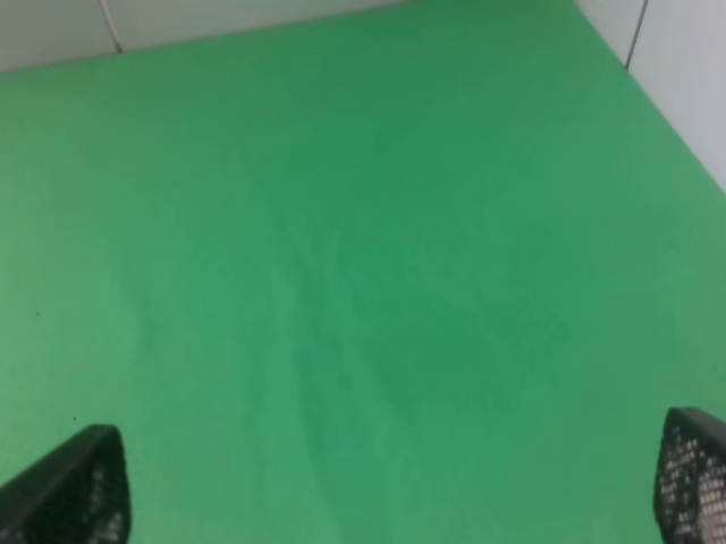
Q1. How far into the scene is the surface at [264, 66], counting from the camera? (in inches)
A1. approx. 22.7 inches

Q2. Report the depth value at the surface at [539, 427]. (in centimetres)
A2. approx. 35.1 centimetres

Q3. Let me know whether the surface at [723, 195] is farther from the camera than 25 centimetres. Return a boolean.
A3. true

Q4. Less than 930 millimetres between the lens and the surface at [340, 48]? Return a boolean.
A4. true

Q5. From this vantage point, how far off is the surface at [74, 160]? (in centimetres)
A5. approx. 52.3 centimetres

